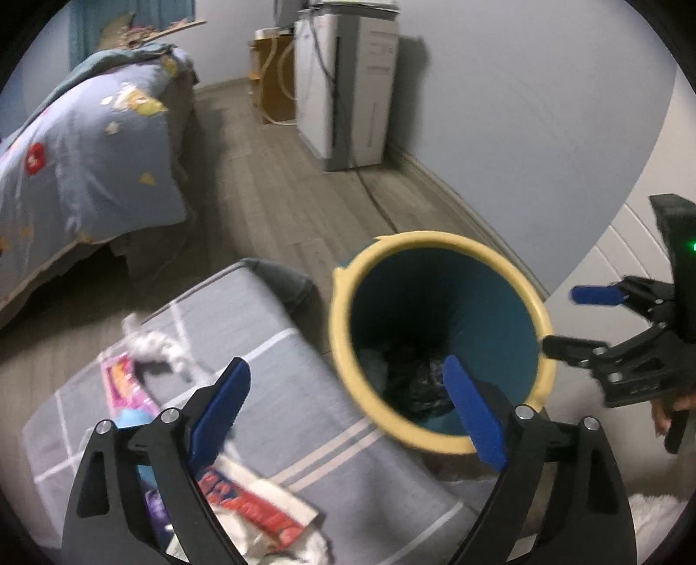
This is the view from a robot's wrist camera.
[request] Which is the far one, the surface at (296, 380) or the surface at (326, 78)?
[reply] The surface at (326, 78)
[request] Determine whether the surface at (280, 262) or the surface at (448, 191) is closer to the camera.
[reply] The surface at (280, 262)
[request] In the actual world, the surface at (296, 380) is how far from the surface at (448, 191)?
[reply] 0.727 metres
